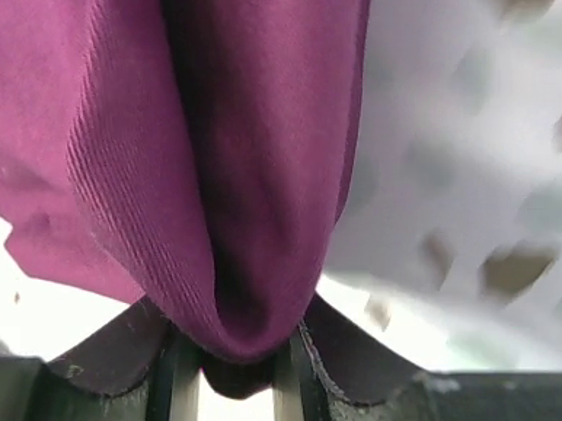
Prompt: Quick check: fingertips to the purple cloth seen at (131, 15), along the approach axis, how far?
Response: ~0.3in.

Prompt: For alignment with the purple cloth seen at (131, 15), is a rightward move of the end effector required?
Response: No.

